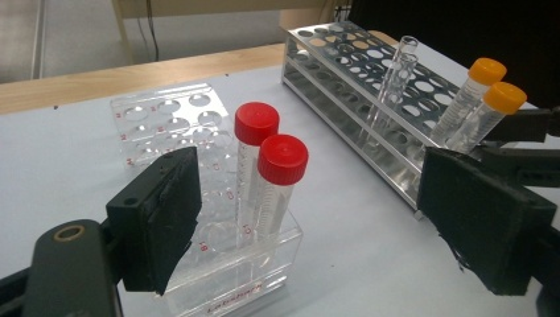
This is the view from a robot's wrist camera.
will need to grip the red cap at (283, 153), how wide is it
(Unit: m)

0.019

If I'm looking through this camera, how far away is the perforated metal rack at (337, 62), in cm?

30.0

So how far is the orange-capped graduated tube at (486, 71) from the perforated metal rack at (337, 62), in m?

0.138

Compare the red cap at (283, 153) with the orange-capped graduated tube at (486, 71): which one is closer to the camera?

red cap

